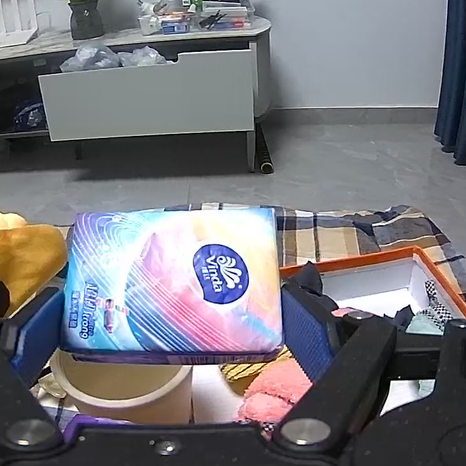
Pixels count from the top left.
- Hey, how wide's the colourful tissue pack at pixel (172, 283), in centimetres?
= 6.4
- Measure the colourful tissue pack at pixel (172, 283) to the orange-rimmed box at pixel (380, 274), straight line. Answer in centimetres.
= 33.8
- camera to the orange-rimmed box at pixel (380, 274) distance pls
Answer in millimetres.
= 405
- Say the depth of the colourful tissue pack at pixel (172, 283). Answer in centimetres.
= 13.6
